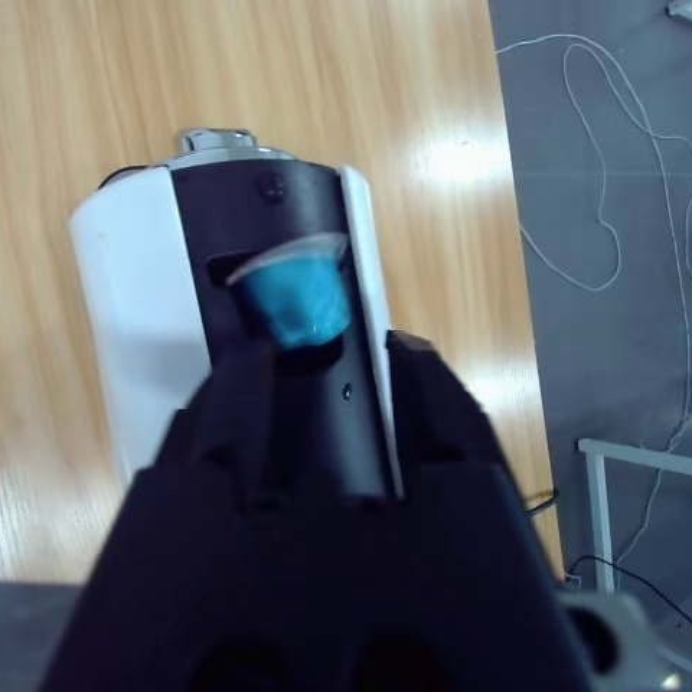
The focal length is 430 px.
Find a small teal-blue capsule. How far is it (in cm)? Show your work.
Position in the image: (299, 296)
Opposite edges: (279, 247), (327, 342)
Apparent size = sqrt((327 - 279)**2 + (342 - 247)**2) = 106 px
True size ~ 3.0 cm
Distance = focal length * true size / apparent size = 430 * 3.0 / 106 = 12.2 cm
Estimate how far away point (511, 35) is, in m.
1.445
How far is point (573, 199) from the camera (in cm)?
156.9
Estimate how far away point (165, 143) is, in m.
0.308
